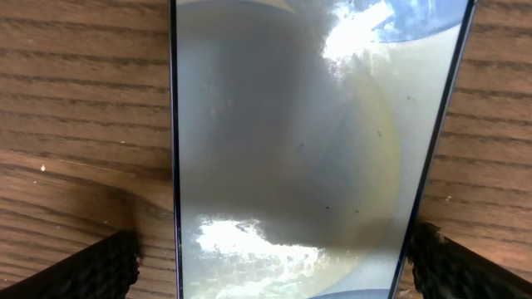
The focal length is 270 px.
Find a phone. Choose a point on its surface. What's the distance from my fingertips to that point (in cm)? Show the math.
Where the fingertips would meet: at (263, 245), depth ≈ 9.5 cm
Phone: at (312, 79), depth ≈ 7.2 cm
Ahead = object depth - fingertip depth = 7.2 - 9.5 = -2.3 cm
Right of the fingertips ≈ 1.3 cm
Down from the fingertips ≈ -5.3 cm
Straight-line distance = √(ahead² + right² + down²) = √((-2.3)² + 1.3² + (-5.3)²) = 5.9 cm
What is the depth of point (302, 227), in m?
0.086
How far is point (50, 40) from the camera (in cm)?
7.6
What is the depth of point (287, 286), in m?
0.094
